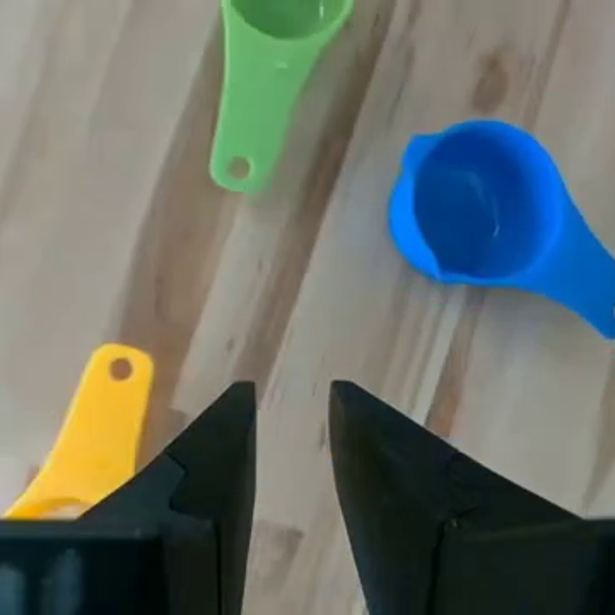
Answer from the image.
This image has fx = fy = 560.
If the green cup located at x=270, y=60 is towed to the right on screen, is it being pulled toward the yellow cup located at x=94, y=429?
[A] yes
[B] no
B
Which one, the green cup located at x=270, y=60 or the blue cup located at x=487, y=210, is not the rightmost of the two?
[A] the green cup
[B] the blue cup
A
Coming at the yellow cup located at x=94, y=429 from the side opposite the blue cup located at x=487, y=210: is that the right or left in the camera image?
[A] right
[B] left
B
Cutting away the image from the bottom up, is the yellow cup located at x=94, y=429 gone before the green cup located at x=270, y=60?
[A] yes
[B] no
A
